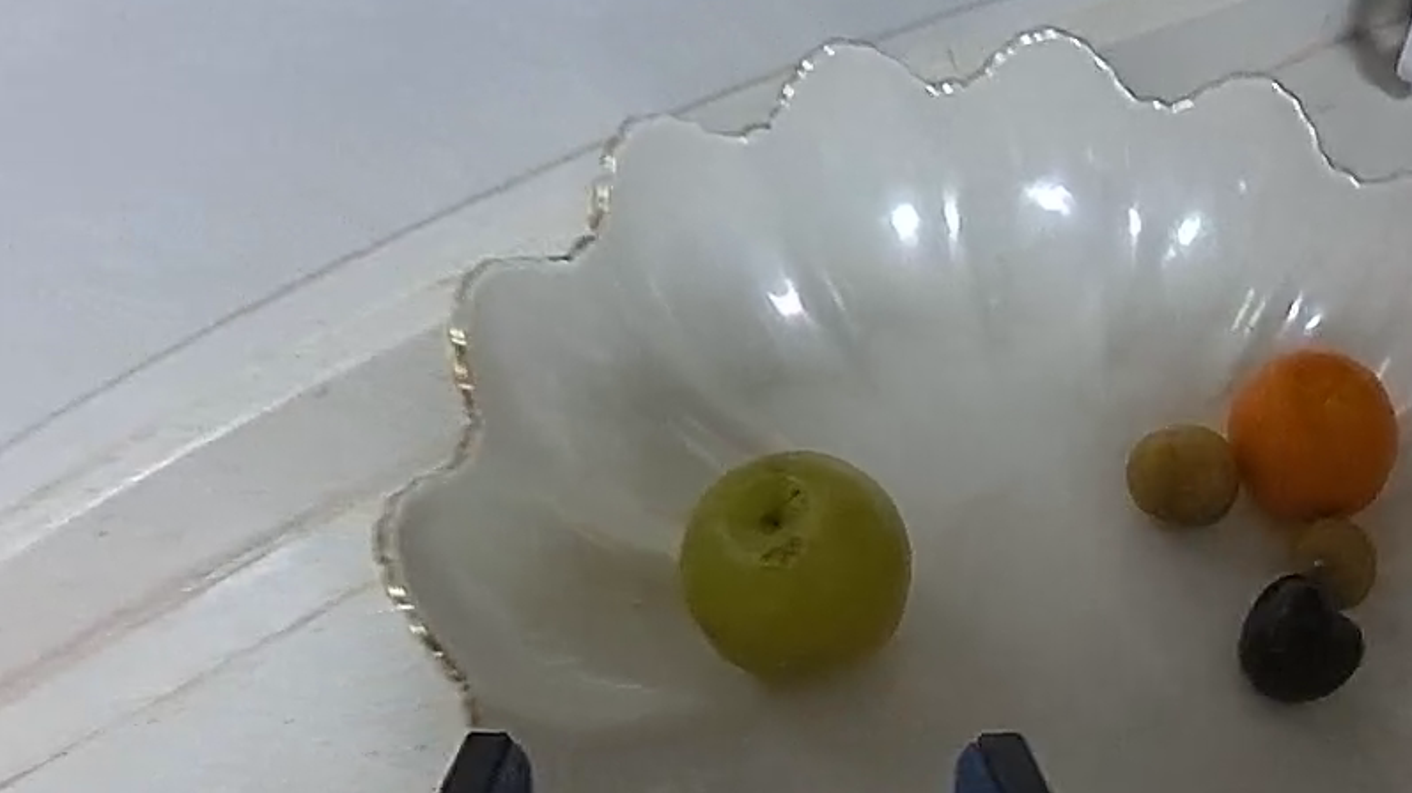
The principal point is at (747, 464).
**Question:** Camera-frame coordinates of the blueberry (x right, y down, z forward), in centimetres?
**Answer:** 12.3, 3.5, 21.5

